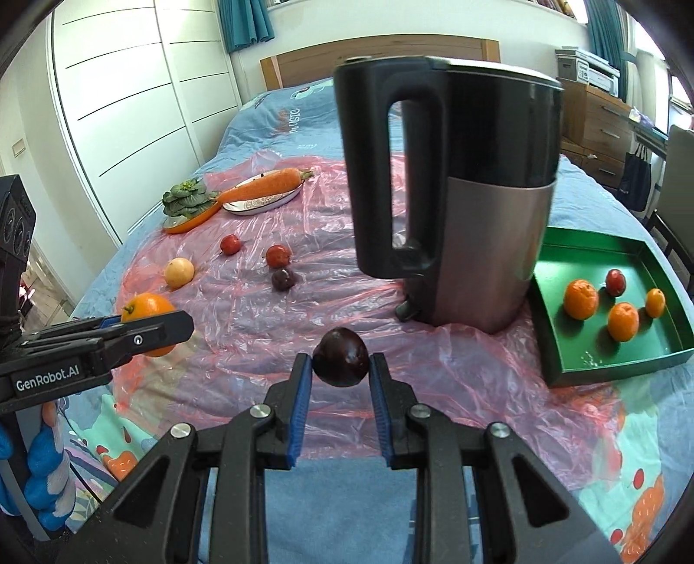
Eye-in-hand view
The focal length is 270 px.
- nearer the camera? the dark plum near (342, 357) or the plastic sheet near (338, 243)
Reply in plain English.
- For the dark plum near (342, 357) versus the plastic sheet near (338, 243), closer to the camera is the dark plum.
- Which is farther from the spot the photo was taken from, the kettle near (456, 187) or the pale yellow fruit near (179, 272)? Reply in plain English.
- Between the kettle near (456, 187) and the pale yellow fruit near (179, 272), the object deeper in the scene is the pale yellow fruit.
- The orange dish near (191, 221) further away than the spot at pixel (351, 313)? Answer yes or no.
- yes
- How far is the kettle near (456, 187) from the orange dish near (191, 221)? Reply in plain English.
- The direct distance between the kettle near (456, 187) and the orange dish near (191, 221) works out to 544 millimetres.
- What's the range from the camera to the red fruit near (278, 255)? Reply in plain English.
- Along the camera's viewing axis, the red fruit near (278, 255) is 344 millimetres out.
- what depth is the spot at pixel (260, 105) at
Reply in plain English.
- Measured from the camera, the spot at pixel (260, 105) is 1107 millimetres away.
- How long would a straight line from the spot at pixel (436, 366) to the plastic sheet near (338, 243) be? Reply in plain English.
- Straight-line distance, the spot at pixel (436, 366) to the plastic sheet near (338, 243): 212 millimetres.
